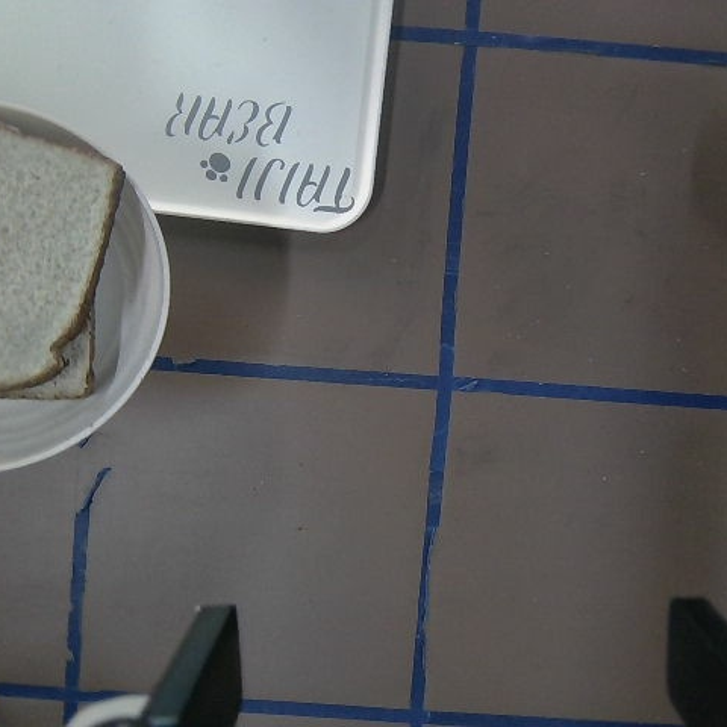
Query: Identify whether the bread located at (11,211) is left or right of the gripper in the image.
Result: Left
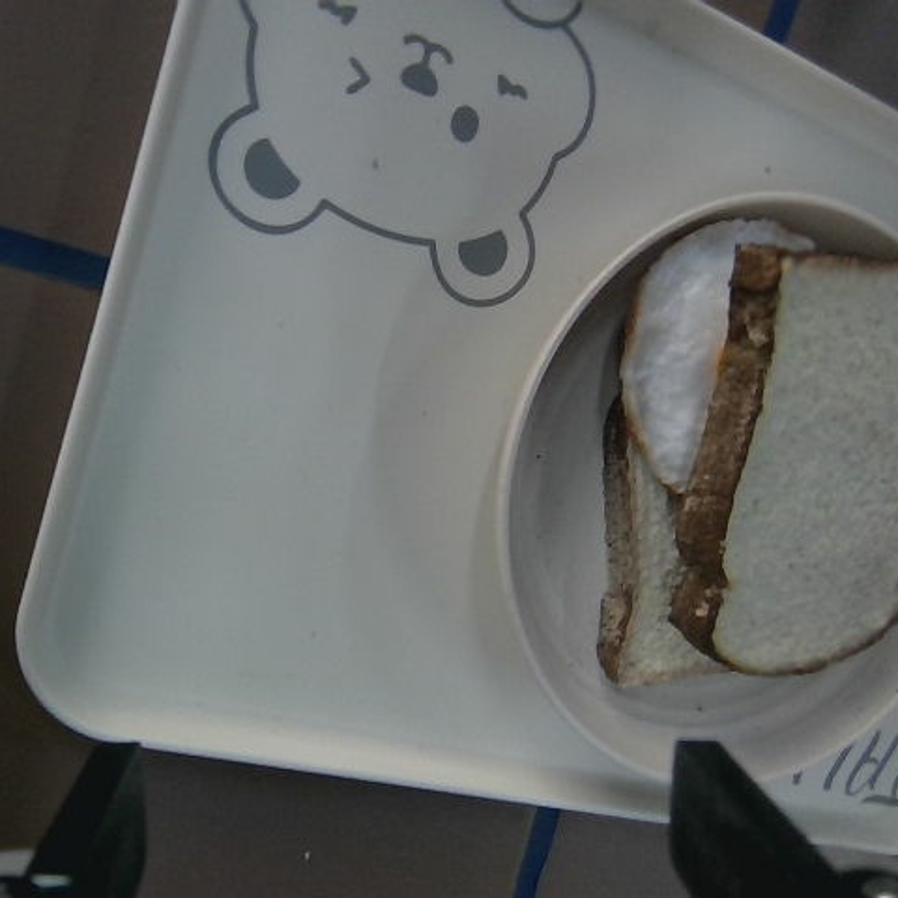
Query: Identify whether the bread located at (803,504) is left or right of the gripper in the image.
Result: Right
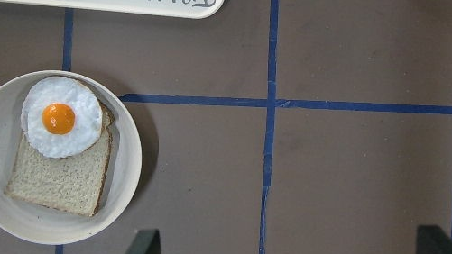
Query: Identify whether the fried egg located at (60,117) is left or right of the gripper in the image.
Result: Left
